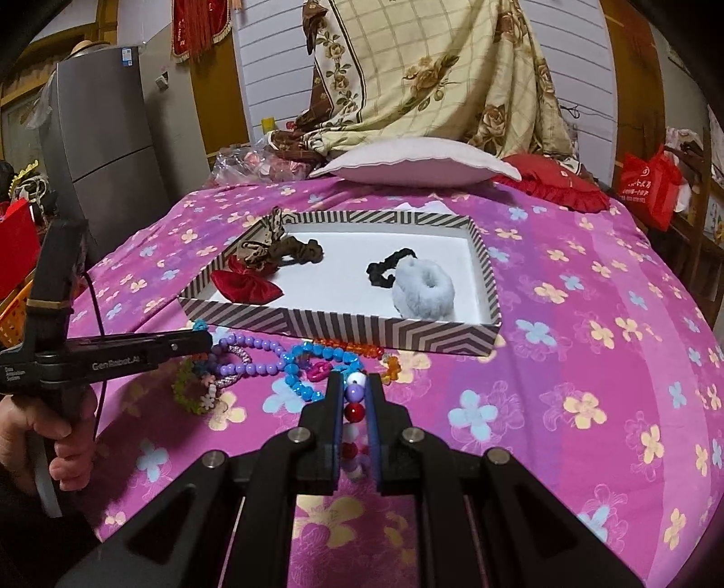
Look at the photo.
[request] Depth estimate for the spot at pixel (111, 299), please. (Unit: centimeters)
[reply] Close to 37.9 centimeters.
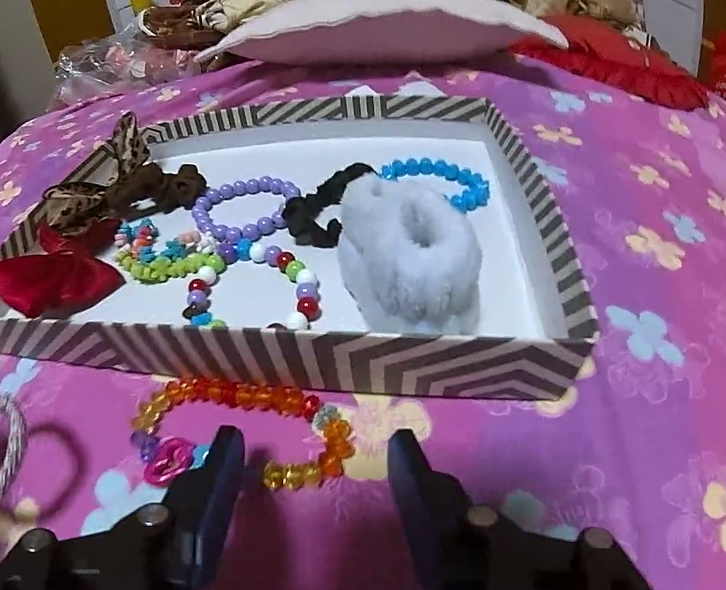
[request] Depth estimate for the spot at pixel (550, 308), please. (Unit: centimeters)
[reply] Close to 15.4 centimeters.
